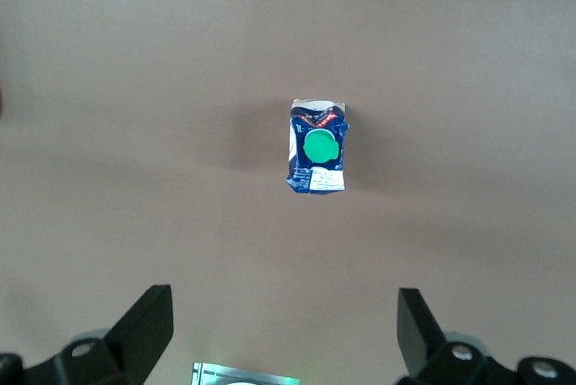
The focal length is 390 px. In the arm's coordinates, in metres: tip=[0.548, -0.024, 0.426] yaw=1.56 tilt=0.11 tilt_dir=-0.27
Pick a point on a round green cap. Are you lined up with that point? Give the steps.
Round green cap: pixel (319, 145)
Going straight down, the gripper lands at: (307, 163)
Error right in the image ≈ 0.012 m
Error up in the image ≈ 0.019 m
Image right, in the arm's axes = (cos(yaw), sin(yaw)) = (cos(1.56), sin(1.56)) = (0.011, 1.000)
Image up, in the arm's axes = (-sin(yaw), cos(yaw)) = (-1.000, 0.011)
Move = error right * image right + error up * image up = 0.012 * (0.011, 1.000) + 0.019 * (-1.000, 0.011) = (-0.019, 0.012) m
Target = tip + move = (0.548, -0.024) + (-0.019, 0.012) = (0.529, -0.012) m
Distance to move = sqrt((-0.019)^2 + 0.012^2) = 0.022 m
Lined up (within 0.02 m)? 0.022 >= 0.02, so no
